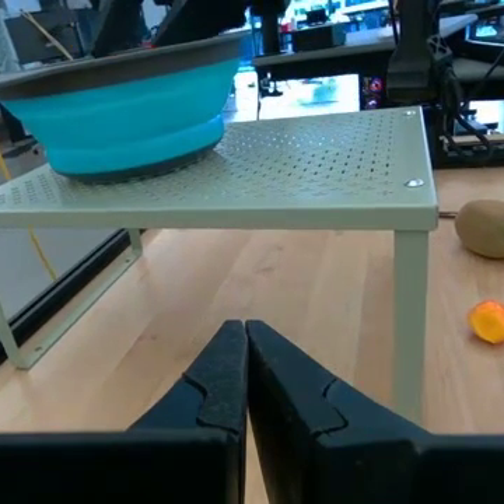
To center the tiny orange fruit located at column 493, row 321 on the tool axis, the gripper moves 0.198 m right and 0.097 m down.
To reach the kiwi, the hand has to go right.
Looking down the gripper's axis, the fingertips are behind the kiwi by 0.301 m.
